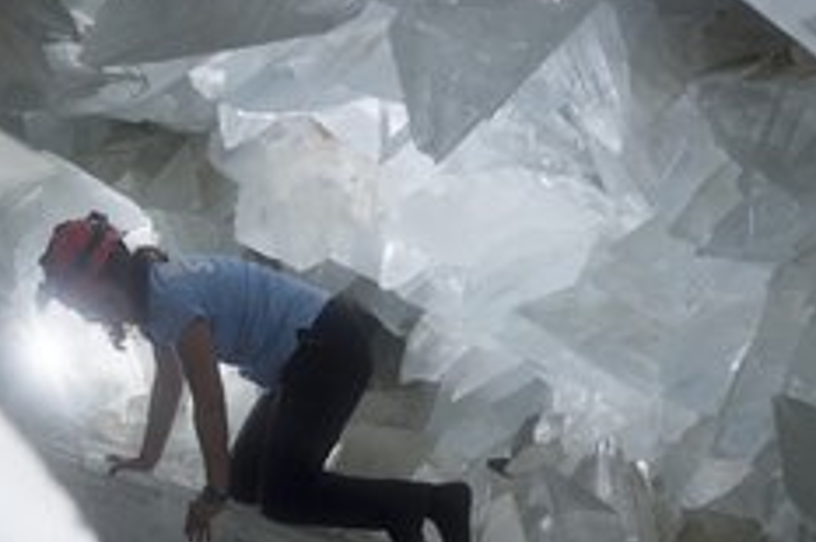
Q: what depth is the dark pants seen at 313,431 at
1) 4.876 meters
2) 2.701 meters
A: 1) 4.876 meters
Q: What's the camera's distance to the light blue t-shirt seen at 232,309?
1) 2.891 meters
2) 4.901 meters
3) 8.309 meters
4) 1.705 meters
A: 2) 4.901 meters
